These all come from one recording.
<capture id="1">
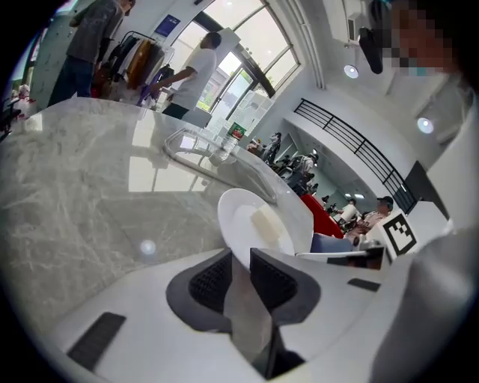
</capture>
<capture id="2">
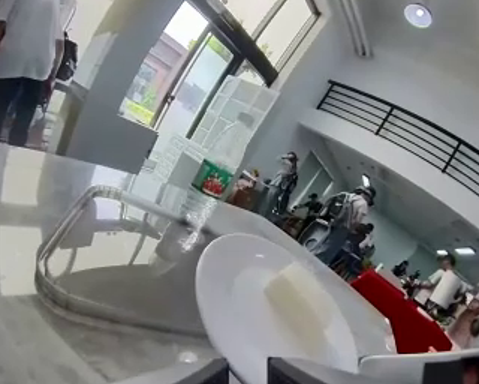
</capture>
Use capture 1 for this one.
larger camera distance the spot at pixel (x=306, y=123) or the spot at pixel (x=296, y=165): spot at pixel (x=306, y=123)
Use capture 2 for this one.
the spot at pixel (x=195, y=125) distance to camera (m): 3.84
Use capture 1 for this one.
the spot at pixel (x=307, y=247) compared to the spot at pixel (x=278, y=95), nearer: spot at pixel (x=307, y=247)
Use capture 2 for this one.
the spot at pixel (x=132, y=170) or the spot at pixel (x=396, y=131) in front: spot at pixel (x=132, y=170)
